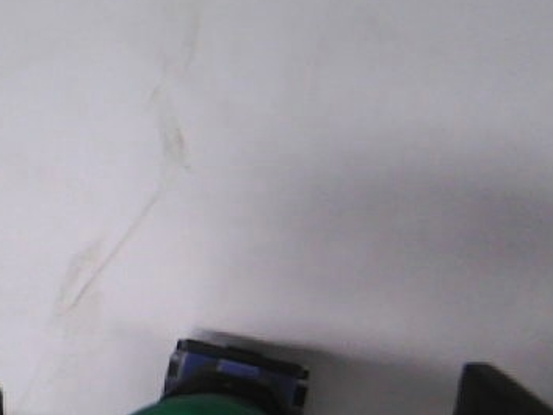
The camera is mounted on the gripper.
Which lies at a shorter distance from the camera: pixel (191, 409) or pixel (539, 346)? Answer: Pixel (191, 409)
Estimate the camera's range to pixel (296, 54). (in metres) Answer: 0.178 m
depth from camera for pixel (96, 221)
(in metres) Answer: 0.174 m
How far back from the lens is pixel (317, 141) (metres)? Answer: 0.177 m
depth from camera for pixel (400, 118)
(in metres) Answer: 0.177 m
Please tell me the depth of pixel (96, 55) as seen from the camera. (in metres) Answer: 0.178 m
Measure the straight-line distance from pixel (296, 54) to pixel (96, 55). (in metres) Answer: 0.047 m
